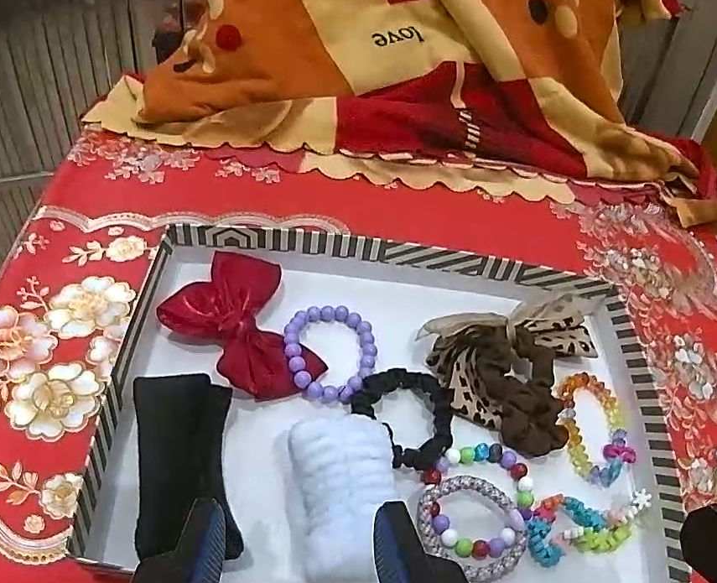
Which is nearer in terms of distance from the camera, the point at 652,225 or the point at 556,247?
the point at 556,247

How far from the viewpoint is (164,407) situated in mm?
245

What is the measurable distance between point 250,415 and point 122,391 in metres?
0.074

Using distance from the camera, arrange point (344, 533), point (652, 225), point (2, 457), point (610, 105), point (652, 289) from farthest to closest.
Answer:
point (610, 105) → point (652, 225) → point (652, 289) → point (2, 457) → point (344, 533)

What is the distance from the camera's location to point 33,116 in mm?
701

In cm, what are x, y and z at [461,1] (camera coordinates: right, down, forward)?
(11.9, -32.3, 49.9)

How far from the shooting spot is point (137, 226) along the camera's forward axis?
38.6 centimetres

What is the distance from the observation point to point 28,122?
27.86 inches

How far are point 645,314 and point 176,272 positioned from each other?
1.258 ft

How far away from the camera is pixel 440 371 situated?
1.048 feet

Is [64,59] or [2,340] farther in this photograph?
[64,59]

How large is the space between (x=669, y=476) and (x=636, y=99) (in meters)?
0.734

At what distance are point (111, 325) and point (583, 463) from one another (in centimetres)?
31.7

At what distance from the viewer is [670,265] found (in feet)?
1.530

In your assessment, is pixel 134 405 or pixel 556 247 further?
pixel 556 247

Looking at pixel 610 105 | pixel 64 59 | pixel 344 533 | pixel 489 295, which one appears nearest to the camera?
pixel 344 533

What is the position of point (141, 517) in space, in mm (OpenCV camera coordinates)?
(-97, 99, 199)

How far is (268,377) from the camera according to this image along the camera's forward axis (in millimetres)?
284

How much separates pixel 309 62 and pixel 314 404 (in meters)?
0.372

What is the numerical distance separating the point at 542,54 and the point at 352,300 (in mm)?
414

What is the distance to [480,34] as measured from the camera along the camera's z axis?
0.507 metres

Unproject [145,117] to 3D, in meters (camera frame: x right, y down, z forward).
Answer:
(-0.208, -0.187, 0.477)

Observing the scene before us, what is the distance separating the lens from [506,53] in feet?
1.661
